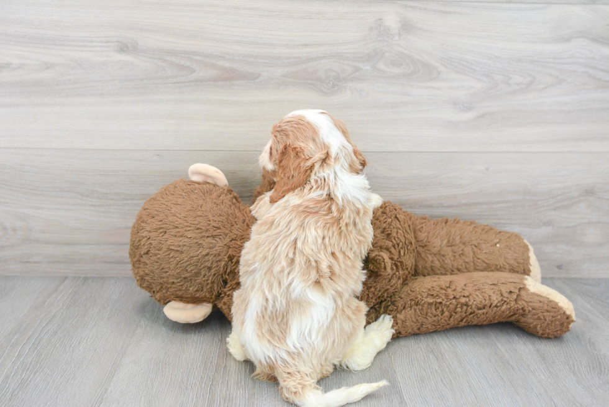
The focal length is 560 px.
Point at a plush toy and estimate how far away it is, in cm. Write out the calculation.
Position in the image: (393, 263)
Endpoints: (132, 235), (570, 304)
Size in the image = √((570 - 132)² + (304 - 235)²) = 443 px
Real size ≈ 56.0 cm
Depth = focal length · real size / size in the image = 560 · 56.0 / 443 = 70.8 cm
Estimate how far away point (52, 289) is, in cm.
81.2
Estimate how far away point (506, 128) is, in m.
0.807
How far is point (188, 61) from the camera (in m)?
0.758
